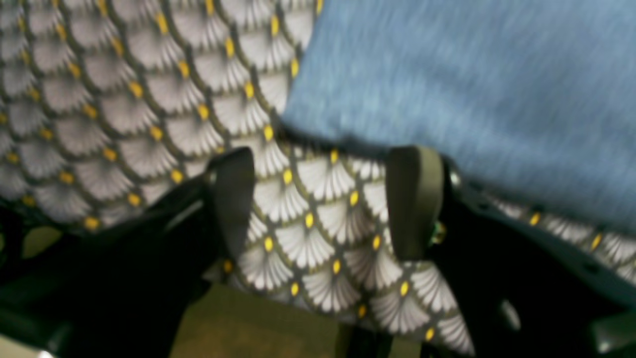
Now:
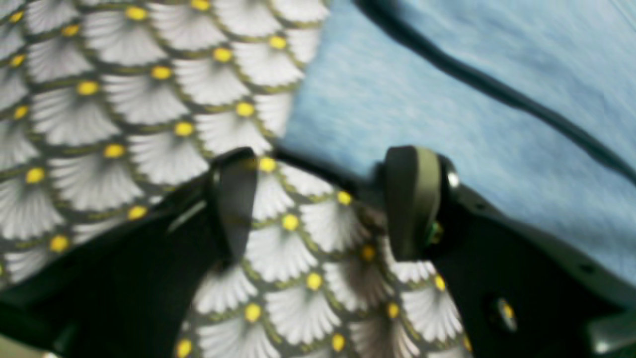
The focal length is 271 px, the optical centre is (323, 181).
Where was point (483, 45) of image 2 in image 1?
out of view
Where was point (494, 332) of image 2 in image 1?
on the gripper
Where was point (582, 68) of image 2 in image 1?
out of view
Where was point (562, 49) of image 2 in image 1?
out of view
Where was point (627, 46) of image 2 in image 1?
out of view
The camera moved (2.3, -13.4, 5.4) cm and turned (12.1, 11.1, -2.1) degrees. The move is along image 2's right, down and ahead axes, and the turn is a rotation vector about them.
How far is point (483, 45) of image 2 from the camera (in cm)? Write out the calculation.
Match in image 1: out of view, so can't triangulate
Depth ≈ 15.8 cm
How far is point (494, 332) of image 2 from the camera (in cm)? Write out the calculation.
Match in image 1: it moves with the camera, so can't triangulate
Depth ≈ 6.9 cm
